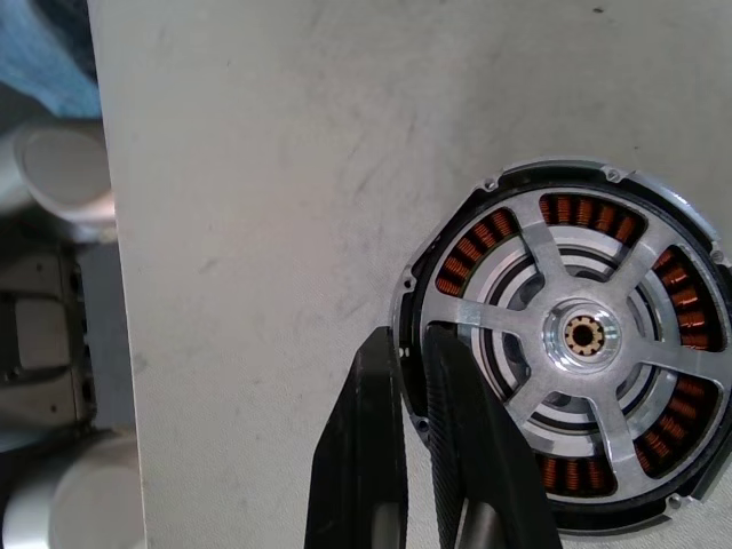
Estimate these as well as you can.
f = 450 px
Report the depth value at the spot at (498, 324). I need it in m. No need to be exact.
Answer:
0.10 metres
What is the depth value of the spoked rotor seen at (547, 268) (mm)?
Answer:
98 millimetres
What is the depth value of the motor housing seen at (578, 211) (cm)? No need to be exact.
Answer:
10 centimetres
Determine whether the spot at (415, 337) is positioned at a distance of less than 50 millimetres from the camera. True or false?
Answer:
false
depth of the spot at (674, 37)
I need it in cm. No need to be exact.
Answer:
16 centimetres
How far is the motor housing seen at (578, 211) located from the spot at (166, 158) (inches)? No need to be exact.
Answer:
7 inches
